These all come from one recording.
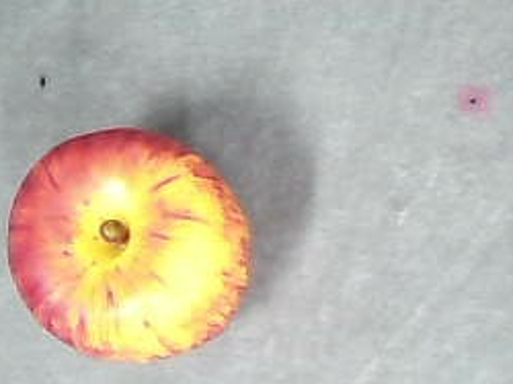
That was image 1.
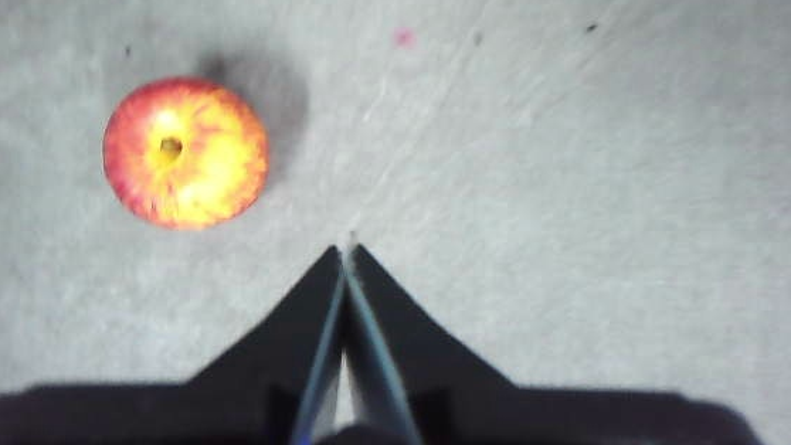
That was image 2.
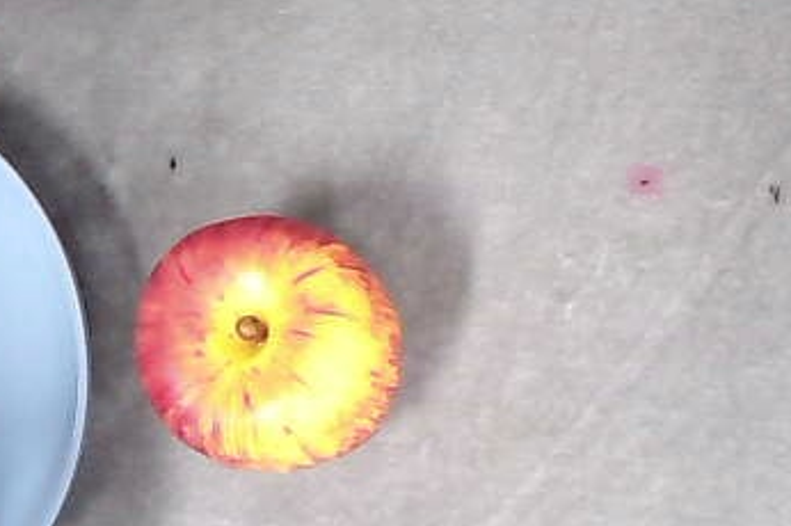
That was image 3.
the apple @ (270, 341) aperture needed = 7.6 cm
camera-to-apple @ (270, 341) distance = 28.4 cm
